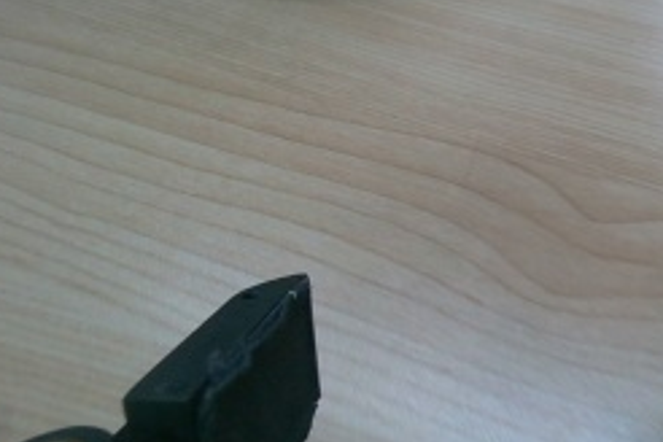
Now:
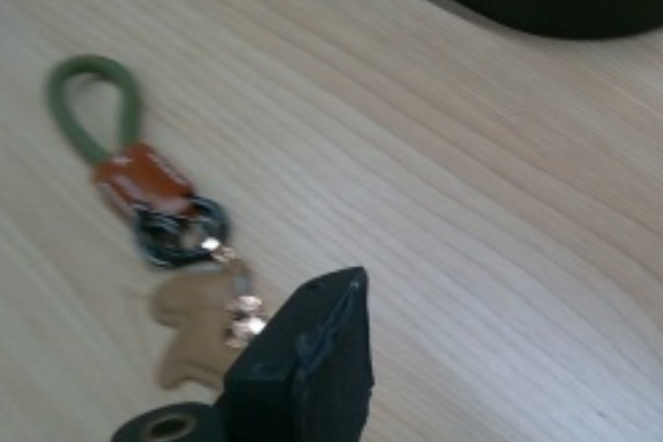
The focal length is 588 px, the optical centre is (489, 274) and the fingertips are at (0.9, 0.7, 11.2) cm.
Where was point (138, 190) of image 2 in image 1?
out of view
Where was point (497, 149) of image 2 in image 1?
[263, 107]
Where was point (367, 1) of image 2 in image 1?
out of view
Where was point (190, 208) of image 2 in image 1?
out of view
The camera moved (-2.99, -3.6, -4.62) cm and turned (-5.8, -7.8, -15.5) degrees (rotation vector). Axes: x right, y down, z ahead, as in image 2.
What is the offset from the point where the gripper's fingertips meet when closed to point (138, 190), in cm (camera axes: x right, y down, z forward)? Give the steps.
Match in image 1: out of view, so can't triangulate
Depth by eye ~ 21.3 cm
Right of the camera = (x - centre x) * depth / focal length = (138 - 489) * 21.3 / 588 = -12.7 cm
Down from the camera = (y - centre y) * depth / focal length = (190 - 274) * 21.3 / 588 = -3.0 cm
Offset = (right, down, depth) - fingertips = (-12.7, -3.0, 21.3) - (0.9, 0.7, 11.2) = (-13.6, -3.7, 10.1) cm
Between the fingers? no
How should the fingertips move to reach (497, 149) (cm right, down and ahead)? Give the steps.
Match in image 1: (263, 107)
Lens distortion: small
With the camera's turn undone = (263, 107) rotated by (5.8, 7.8, 15.5) degrees = (403, 4)
Disparity in y = 4 - 149 = -145 px
Pixels from centre = 4 - 274 = -270 px
Depth = (focal length * move down - pixels from centre * move ahead) / disparity = (588 * (-3.6) - (-270) * (-4.62)) / (-145) = (-2116.8 - 1247.4) / (-145) = -3364.2 / (-145) = 23.2 cm
Right of the camera = (x - centre x) * depth / focal length = (497 - 489) * 23.2 / 588 = 0.3 cm
Down from the camera = (y - centre y) * depth / focal length = (149 - 274) * 23.2 / 588 = -4.9 cm
Offset = (right, down, depth) - fingertips = (0.3, -4.9, 23.2) - (0.9, 0.7, 11.2) = (-0.6, -5.6, 12.0) cm
Between the fingers? no
